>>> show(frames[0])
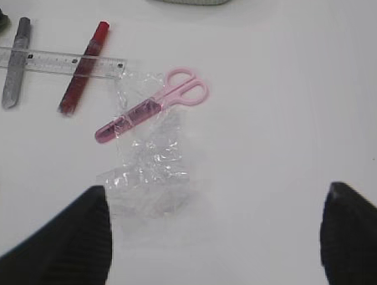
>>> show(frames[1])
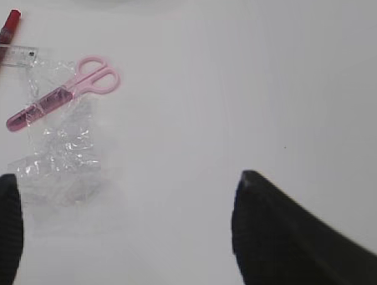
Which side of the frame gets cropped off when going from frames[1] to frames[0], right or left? right
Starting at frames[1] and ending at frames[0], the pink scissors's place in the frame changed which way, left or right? right
